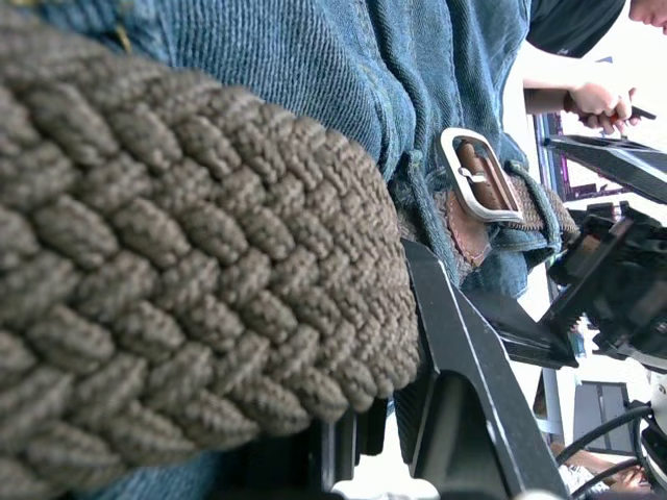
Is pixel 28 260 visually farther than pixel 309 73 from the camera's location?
No

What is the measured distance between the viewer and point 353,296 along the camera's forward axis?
0.06m

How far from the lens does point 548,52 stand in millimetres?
818

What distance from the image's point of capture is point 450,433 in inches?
2.38

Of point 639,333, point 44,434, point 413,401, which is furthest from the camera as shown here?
point 639,333

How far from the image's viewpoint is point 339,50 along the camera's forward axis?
87 mm

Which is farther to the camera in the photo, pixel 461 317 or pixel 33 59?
pixel 461 317

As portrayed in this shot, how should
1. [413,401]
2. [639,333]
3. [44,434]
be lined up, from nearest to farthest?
[44,434] → [413,401] → [639,333]

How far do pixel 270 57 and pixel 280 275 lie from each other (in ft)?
0.14

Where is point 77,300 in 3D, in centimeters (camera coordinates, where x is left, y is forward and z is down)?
(2.6, 4.2, 0.5)

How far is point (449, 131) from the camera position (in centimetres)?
14.0

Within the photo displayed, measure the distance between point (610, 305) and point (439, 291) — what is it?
137 mm

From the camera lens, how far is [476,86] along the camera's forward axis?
19.7cm

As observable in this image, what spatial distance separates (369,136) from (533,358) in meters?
0.12

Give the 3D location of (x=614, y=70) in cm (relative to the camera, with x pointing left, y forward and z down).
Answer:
(-56.4, 79.5, -35.1)

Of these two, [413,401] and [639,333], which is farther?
[639,333]

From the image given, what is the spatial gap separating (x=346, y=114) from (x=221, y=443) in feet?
0.23

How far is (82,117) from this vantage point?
0.04 metres

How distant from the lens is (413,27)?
5.71 inches

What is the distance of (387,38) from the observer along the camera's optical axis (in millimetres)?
128

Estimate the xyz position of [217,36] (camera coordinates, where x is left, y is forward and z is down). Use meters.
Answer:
(0.018, 0.066, -0.034)

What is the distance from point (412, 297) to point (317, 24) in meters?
0.06

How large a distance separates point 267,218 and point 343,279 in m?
0.01
